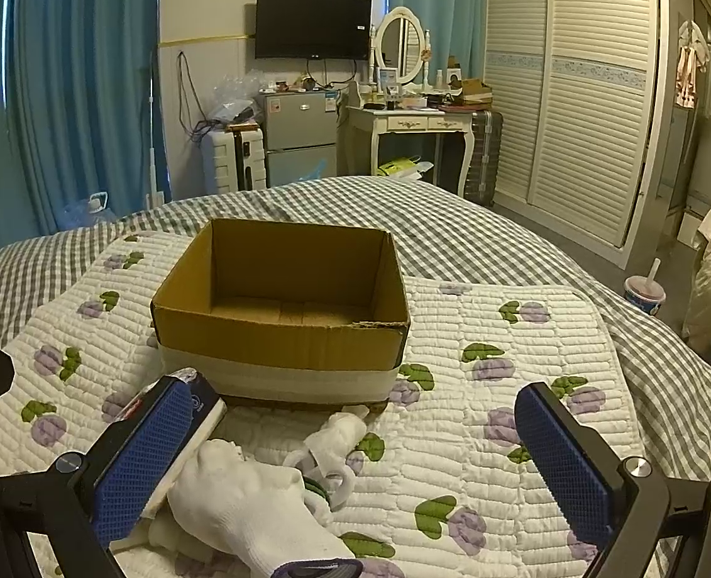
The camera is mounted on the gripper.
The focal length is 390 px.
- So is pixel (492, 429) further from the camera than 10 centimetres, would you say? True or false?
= True.
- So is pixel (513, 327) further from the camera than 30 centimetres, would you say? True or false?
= True.
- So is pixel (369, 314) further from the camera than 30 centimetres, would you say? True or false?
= True.
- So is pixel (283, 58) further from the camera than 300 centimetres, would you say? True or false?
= False.
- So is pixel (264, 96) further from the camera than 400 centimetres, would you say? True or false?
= False.
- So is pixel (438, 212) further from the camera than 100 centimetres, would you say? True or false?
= False.
